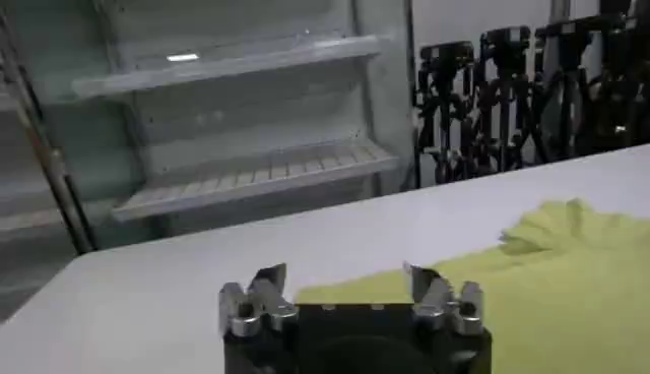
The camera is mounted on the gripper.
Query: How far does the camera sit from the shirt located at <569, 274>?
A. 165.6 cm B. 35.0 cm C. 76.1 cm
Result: B
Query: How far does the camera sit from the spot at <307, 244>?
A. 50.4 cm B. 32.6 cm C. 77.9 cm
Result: A
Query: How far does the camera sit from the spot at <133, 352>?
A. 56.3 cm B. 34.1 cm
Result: B
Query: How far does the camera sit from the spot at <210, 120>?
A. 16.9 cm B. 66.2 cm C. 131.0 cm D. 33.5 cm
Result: C
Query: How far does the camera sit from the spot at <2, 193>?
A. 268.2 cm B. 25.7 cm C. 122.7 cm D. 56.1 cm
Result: C
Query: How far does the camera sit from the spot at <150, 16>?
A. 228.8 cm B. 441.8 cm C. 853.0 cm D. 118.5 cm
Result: D
